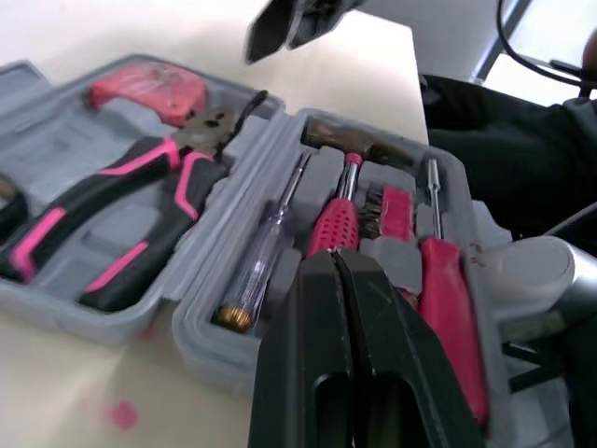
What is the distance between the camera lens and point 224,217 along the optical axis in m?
0.159

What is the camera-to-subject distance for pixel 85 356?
12.5 cm

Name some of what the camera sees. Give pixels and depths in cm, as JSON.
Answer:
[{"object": "red handle", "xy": [328, 230], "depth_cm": 17.2}]

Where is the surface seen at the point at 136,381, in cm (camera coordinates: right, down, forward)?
(-5.6, 5.3, 12.3)

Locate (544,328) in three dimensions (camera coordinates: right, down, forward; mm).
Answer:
(207, 88, 311)

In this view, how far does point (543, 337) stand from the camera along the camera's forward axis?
0.314 metres

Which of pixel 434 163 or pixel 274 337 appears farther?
pixel 434 163

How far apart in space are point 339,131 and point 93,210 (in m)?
0.155

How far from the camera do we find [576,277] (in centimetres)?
30.3

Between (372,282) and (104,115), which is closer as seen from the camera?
(372,282)

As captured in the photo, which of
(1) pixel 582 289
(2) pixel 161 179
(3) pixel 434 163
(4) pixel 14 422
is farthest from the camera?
(1) pixel 582 289

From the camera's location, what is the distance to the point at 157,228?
0.151 m

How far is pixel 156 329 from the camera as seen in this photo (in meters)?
0.136

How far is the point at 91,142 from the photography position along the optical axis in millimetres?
194

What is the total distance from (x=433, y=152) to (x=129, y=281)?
0.203 m

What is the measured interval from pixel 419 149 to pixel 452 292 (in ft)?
0.406

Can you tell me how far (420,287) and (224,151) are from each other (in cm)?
12.3

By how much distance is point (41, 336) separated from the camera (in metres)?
0.127
